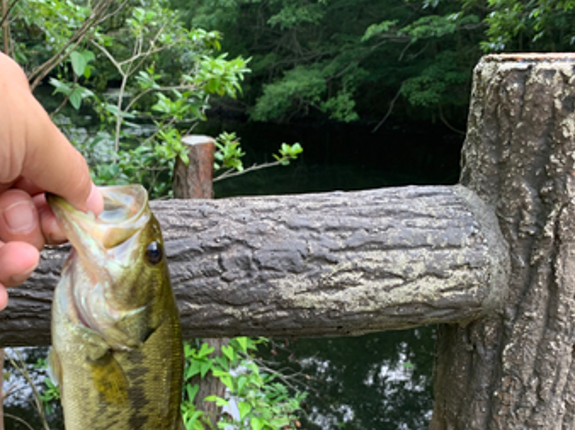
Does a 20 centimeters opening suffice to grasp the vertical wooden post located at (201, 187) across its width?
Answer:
yes
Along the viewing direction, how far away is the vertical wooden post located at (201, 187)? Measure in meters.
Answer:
2.172
